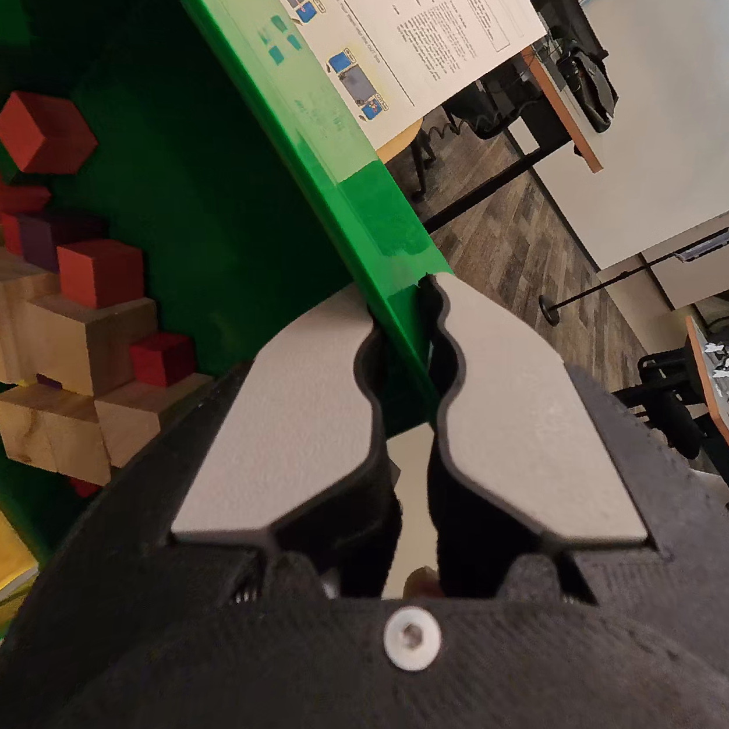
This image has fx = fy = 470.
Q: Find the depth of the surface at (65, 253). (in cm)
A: 22.8
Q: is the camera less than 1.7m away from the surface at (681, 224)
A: No.
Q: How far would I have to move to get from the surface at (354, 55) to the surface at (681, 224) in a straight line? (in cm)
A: 476.2
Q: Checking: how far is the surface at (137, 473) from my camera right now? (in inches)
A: 3.0
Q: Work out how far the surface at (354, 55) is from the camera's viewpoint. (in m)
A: 0.374
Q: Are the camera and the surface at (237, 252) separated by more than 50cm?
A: No.
